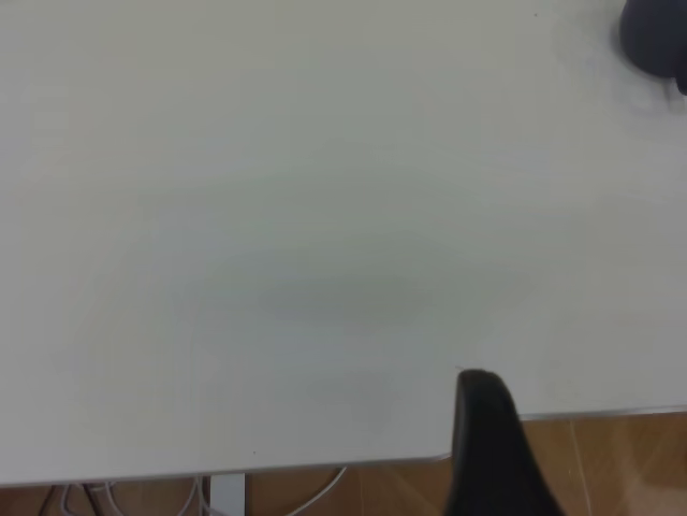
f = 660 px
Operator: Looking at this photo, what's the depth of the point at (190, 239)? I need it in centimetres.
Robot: 46.8
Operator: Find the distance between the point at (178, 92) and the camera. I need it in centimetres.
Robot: 52.1
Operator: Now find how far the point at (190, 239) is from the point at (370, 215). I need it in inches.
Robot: 5.1
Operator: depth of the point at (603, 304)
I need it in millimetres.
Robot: 455
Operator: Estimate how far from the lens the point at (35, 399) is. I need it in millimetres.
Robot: 419
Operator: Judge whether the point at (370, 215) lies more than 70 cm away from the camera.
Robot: no
